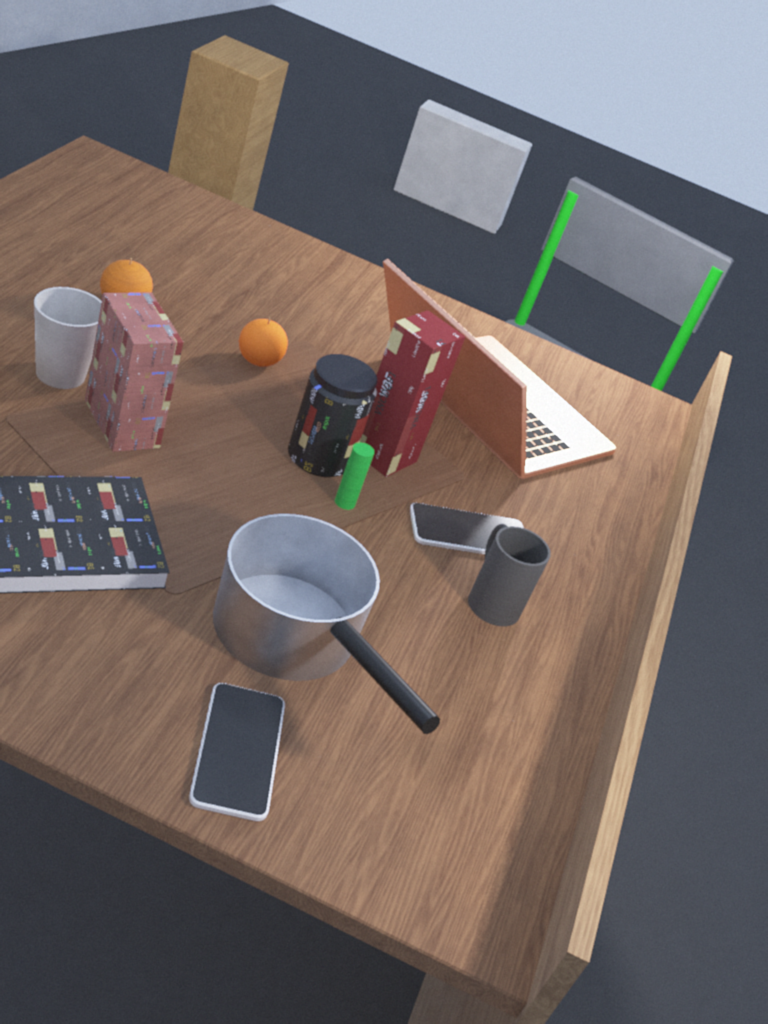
What distance separates the cup at (63, 341) from the mug at (508, 575)? A rough figure will do. About 0.6 meters, straight-line.
what depth is the cup at (63, 341) at
A rough figure will do. I'd say 1.6 meters.
The phone at (238, 752) from the box at (132, 370), distance? A rough figure will do. roughly 0.5 meters
How much distance separates the camera from the surface at (352, 495)? A rough figure will do. Estimated at 1.6 meters.
How far is the phone at (238, 752) from me, looking through this camera? A rough figure will do. The camera is 1.2 meters from the phone at (238, 752).
